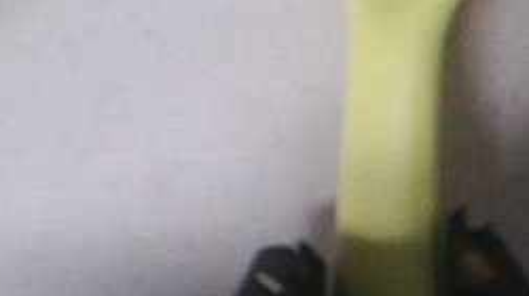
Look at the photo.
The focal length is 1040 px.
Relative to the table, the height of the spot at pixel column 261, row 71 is 0.0 centimeters.
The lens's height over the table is 13.4 centimeters.
